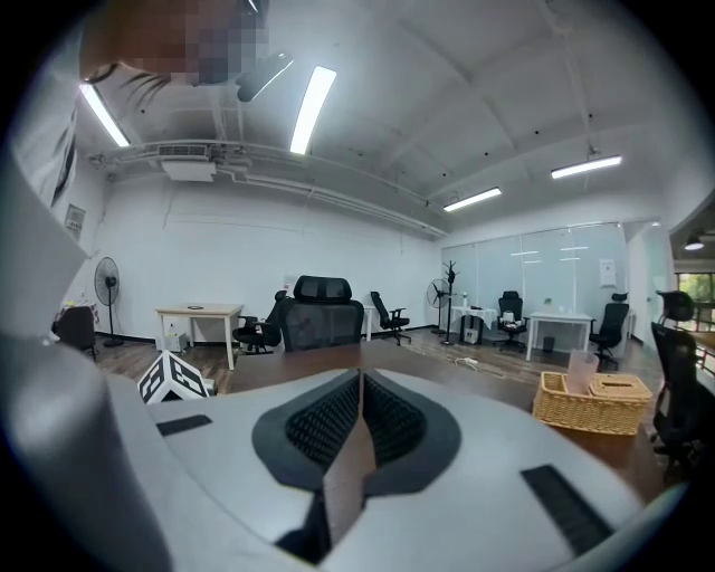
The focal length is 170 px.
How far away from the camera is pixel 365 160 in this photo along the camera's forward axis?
2925 millimetres

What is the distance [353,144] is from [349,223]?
1.528m

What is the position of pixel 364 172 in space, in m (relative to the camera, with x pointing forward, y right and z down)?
(2.402, 0.042, -1.833)

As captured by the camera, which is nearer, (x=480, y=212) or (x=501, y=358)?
(x=501, y=358)

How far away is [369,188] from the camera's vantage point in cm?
345.9

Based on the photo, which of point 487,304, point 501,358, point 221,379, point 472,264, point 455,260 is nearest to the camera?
point 221,379

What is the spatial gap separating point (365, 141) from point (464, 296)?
3.799m

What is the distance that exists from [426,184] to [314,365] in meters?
4.395

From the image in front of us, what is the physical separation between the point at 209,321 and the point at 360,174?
397.0 centimetres

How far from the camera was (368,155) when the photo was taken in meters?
2.796

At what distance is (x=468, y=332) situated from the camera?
10.387ft

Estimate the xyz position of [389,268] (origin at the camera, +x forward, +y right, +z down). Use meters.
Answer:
(3.820, 0.624, -0.416)

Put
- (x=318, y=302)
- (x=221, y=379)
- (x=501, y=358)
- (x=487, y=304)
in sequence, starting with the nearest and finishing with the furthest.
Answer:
(x=318, y=302), (x=221, y=379), (x=501, y=358), (x=487, y=304)

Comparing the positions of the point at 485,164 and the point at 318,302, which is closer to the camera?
the point at 318,302

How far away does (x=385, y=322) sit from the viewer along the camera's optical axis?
129.09 inches

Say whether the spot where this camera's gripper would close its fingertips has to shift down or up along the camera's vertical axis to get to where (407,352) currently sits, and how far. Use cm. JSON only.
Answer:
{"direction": "down", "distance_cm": 29.0}

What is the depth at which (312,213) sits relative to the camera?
300.1 cm

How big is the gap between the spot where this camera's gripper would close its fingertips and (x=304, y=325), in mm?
910

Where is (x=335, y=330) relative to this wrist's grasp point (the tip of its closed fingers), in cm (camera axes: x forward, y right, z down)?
(90.2, -15.5, 21.3)

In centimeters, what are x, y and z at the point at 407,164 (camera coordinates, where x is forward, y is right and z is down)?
(295.8, 92.4, -250.7)

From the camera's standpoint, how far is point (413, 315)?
13.701 feet

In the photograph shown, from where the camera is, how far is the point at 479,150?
220.1cm

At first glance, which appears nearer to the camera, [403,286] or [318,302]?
[318,302]

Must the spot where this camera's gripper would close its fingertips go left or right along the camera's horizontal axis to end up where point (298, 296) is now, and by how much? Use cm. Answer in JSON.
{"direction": "left", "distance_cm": 36.6}

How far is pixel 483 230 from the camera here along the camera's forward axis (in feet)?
11.113

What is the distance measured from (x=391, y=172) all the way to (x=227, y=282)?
12.662 ft

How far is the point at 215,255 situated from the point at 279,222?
1.242 meters
